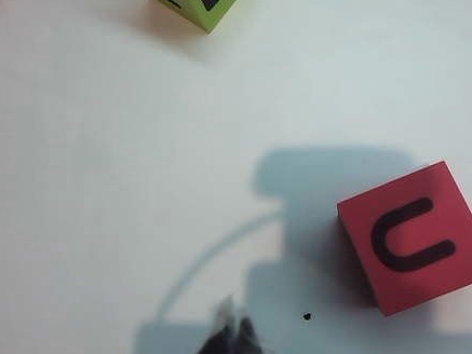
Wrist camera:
Q1. Check the distance from my fingertips to the red block at column 421, row 247. Use centimeters.
A1. 12.6 centimeters.

